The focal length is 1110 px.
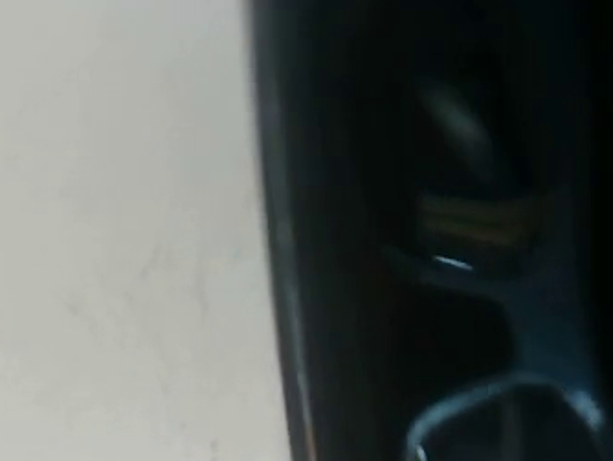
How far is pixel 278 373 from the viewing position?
0.210 meters

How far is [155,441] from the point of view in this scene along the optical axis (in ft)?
0.697

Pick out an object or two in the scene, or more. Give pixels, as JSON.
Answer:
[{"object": "case wall", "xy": [290, 281]}, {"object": "glasses", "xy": [467, 171]}]

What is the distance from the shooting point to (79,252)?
20.7 cm

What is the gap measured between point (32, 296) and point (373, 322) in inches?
2.65

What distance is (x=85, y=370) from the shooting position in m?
0.210

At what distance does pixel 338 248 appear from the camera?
180 mm

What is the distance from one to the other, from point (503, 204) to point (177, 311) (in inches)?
2.67

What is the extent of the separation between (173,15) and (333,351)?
6.7cm

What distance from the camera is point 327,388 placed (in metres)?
0.187

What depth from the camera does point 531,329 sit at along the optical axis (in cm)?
17.9

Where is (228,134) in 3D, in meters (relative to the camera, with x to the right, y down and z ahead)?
(-0.014, -0.017, 0.204)

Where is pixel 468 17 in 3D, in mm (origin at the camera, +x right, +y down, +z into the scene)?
(25, -33, 172)

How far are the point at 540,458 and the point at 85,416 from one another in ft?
0.435

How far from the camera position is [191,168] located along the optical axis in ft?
0.674
